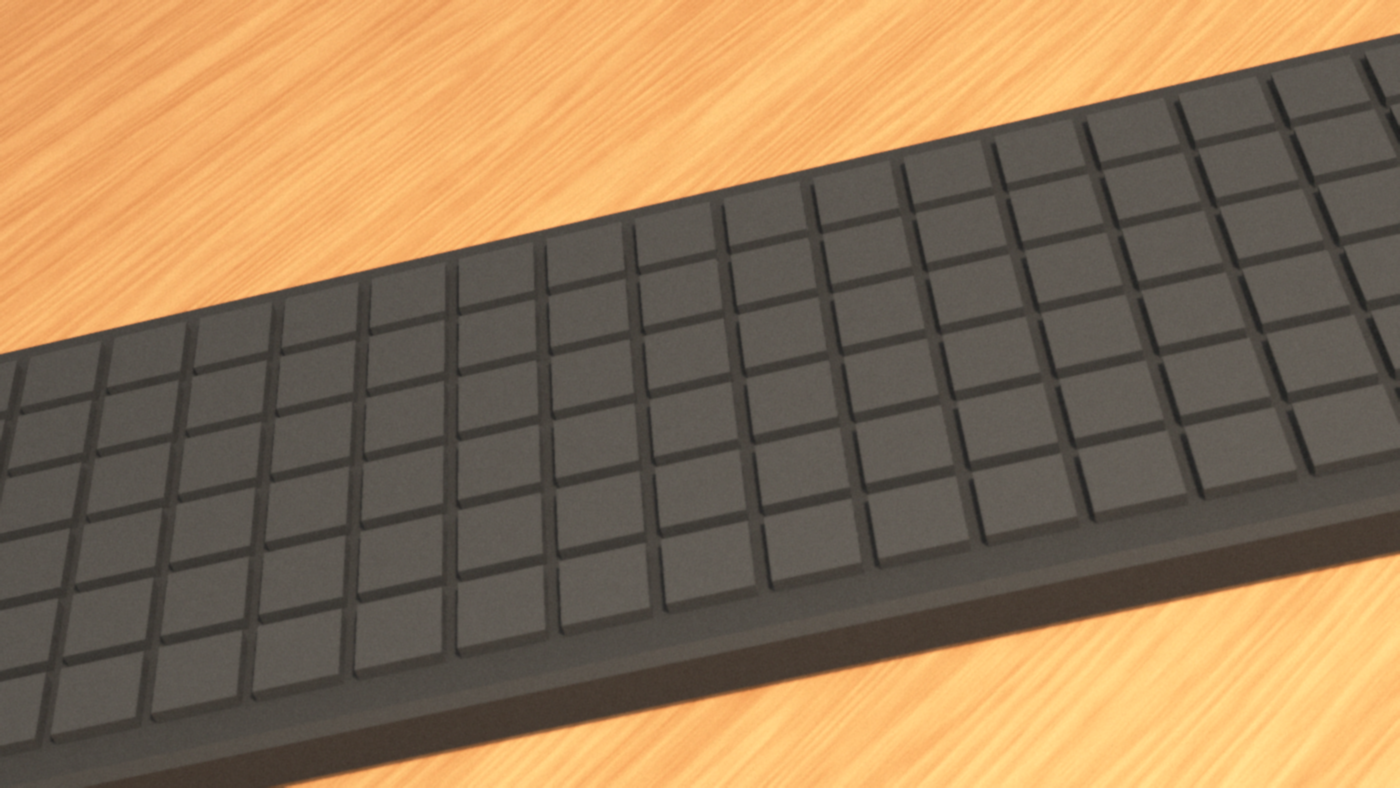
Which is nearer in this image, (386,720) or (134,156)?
(386,720)

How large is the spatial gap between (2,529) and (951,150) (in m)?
0.20

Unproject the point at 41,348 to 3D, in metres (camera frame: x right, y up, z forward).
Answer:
(-0.142, 0.010, 0.547)

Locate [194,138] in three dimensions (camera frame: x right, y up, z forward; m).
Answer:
(-0.124, 0.062, 0.620)

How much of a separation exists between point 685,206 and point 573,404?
63 mm

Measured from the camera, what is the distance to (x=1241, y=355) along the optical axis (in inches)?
17.98

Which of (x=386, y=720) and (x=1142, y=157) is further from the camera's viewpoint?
(x=1142, y=157)

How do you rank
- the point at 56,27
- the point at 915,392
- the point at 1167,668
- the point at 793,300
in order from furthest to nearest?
the point at 56,27, the point at 793,300, the point at 915,392, the point at 1167,668

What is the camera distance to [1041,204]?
0.50 metres

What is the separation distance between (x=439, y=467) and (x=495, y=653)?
1.95 inches

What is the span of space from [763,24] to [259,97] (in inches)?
5.02

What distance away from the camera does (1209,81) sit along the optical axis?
0.52m

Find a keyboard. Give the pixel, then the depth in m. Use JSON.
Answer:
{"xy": [713, 439], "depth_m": 0.473}

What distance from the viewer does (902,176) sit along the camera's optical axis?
1.713ft

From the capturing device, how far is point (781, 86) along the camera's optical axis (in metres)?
0.58

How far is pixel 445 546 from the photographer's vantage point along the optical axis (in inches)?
18.55

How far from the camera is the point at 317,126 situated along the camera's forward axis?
0.61 meters

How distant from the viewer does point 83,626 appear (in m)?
0.47
